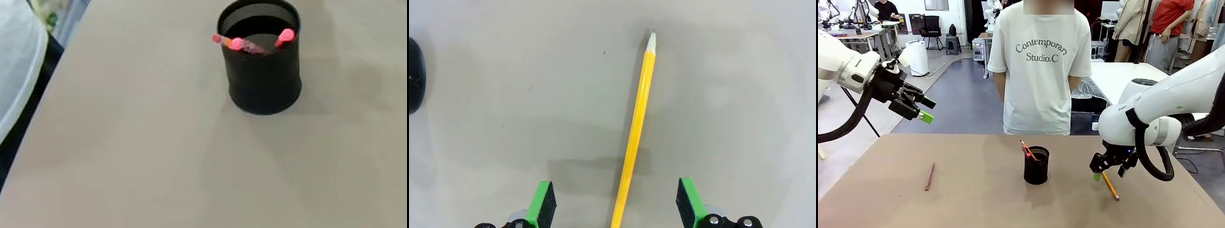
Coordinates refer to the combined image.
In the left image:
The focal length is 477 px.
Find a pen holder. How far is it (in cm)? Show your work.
Pixel: (262, 72)
Edges: (224, 55), (299, 54)
Size in the image = √((299 - 224)² + (55 - 54)²) = 75 px
Real size ≈ 7.3 cm
Depth = focal length · real size / size in the image = 477 · 7.3 / 75 = 46.4 cm
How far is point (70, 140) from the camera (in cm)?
52.6
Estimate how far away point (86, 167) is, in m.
0.51
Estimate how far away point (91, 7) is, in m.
0.64
